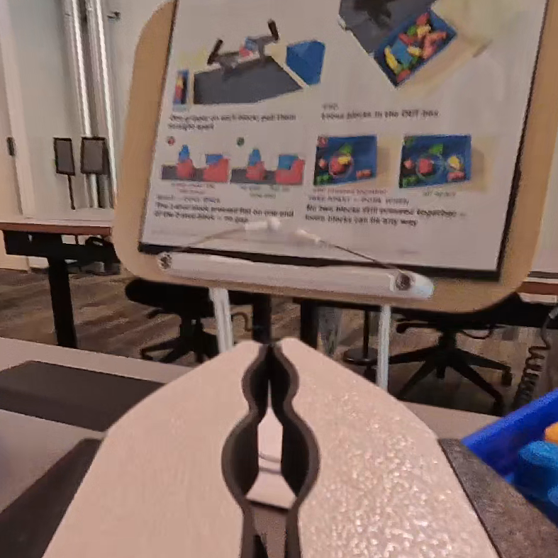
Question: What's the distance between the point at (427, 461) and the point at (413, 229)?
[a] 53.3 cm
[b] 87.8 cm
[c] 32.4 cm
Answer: c

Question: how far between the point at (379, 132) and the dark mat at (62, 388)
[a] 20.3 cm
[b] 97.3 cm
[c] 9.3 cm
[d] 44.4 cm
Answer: d

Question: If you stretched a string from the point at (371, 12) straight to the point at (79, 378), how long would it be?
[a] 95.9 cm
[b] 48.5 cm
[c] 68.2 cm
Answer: b

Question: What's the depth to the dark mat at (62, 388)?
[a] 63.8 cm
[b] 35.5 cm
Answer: a

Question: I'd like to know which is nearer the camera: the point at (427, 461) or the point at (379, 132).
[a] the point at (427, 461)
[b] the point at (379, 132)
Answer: a

